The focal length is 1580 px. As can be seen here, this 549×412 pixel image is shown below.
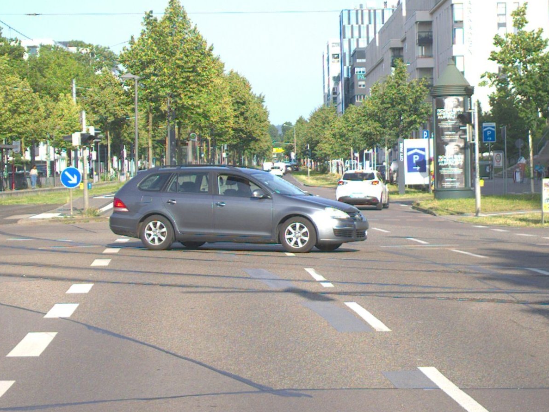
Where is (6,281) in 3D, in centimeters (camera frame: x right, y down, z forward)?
(-343, 95, 2030)

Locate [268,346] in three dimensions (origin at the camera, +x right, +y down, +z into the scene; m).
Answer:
(-0.05, 1.12, 12.77)

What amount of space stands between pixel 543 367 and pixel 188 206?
16123 millimetres

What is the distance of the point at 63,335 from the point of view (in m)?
13.6

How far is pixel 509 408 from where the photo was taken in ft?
31.7

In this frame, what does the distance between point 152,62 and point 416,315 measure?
164ft

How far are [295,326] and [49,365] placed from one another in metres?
3.04

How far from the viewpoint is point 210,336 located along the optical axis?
533 inches

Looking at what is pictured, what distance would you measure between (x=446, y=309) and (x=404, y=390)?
5.30 metres

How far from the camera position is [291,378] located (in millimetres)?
11008

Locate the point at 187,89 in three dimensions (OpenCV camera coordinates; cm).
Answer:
(-412, -544, 7467)

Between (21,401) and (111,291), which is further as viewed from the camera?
(111,291)

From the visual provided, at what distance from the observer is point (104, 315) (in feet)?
50.7

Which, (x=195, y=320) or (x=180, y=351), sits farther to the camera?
(x=195, y=320)

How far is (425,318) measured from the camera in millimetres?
14822

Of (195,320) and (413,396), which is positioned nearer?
(413,396)

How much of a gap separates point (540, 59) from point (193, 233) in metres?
31.2

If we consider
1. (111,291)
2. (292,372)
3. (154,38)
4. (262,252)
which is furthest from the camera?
(154,38)

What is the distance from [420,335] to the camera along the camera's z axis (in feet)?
44.3

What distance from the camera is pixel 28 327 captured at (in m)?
14.4

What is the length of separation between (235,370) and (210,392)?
42.7 inches

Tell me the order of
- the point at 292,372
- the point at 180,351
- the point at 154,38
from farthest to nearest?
the point at 154,38 → the point at 180,351 → the point at 292,372

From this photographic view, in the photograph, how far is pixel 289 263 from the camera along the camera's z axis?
2321 centimetres
